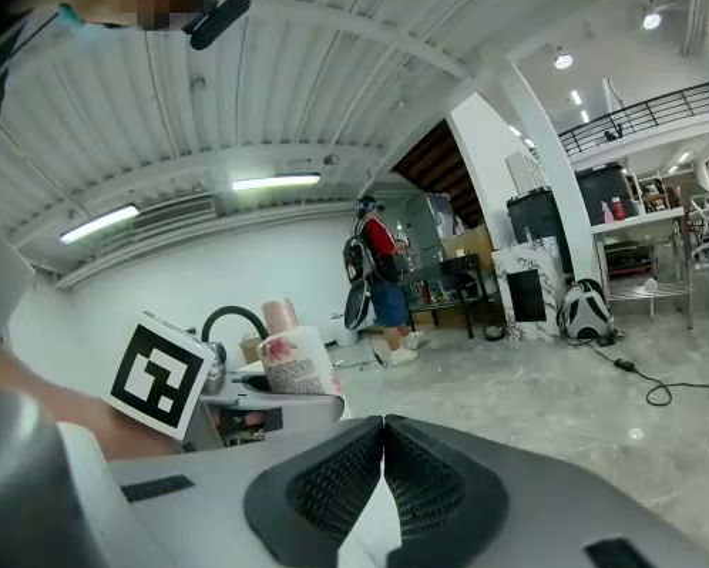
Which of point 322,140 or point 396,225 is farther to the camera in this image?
point 396,225

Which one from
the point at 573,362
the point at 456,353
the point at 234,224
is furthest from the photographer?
the point at 234,224

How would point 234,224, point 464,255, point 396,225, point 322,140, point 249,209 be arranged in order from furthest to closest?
point 396,225, point 249,209, point 234,224, point 322,140, point 464,255

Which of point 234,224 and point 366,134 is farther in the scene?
point 234,224

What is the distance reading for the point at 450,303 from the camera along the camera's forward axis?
2351 millimetres

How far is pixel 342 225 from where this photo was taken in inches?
172.14

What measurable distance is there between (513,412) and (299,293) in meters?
3.548

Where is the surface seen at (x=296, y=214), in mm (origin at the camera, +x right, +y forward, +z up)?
(-1017, 3711, 1217)

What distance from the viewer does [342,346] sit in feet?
12.044

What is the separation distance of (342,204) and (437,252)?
2.117m

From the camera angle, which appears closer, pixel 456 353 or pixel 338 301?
pixel 456 353

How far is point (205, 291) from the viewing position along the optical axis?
3.234 metres

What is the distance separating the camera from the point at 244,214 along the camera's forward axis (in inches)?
130.69

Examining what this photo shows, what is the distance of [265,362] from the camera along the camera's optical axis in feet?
0.649

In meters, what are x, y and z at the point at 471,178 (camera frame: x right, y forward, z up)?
(1.378, 2.252, 1.317)

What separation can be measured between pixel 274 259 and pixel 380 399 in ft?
10.084

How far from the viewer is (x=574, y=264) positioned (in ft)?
4.229

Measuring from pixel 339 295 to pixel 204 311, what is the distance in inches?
92.51

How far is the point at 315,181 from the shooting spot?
2922 millimetres

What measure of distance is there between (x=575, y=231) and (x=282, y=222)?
13.706 feet

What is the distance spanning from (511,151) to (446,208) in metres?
1.817

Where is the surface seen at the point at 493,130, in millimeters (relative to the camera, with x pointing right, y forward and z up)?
(2177, 2731, 2630)

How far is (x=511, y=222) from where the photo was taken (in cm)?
199.5
